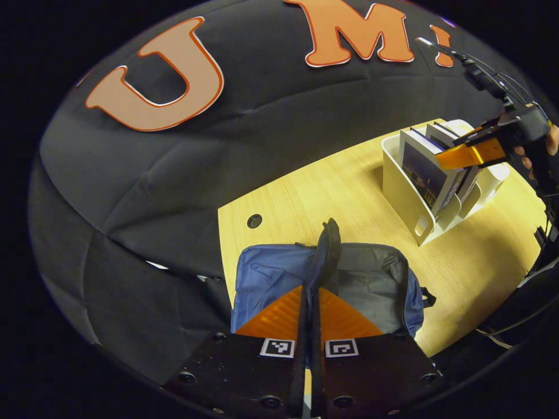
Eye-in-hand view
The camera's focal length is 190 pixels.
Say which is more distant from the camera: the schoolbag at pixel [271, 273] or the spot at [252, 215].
The spot at [252, 215].

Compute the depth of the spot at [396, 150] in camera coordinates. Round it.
15in.

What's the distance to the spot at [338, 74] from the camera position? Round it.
14in.

